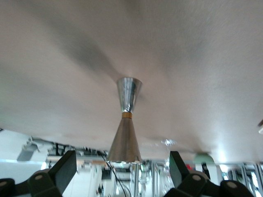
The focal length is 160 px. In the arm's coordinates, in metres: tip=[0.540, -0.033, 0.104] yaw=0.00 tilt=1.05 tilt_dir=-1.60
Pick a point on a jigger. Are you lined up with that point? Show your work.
Jigger: at (127, 122)
Going straight down, the gripper lands at: (128, 70)
Error right in the picture ≈ 0.001 m
Error up in the picture ≈ -0.032 m
Picture right, in the arm's axes = (cos(yaw), sin(yaw)) = (cos(0.00), sin(0.00)) = (1.000, 0.000)
Picture up, in the arm's axes = (-sin(yaw), cos(yaw)) = (0.000, 1.000)
Move = error right · picture right + error up · picture up = 0.001 · (1.000, 0.000) + (-0.032) · (0.000, 1.000) = (0.001, -0.032) m
Goal = tip + move = (0.540, -0.033) + (0.001, -0.032) = (0.541, -0.065) m
Distance to move = √(0.001² + (-0.032)²) = 0.032 m
Lined up (within 0.02 m)? 0.032 ≥ 0.02, so no
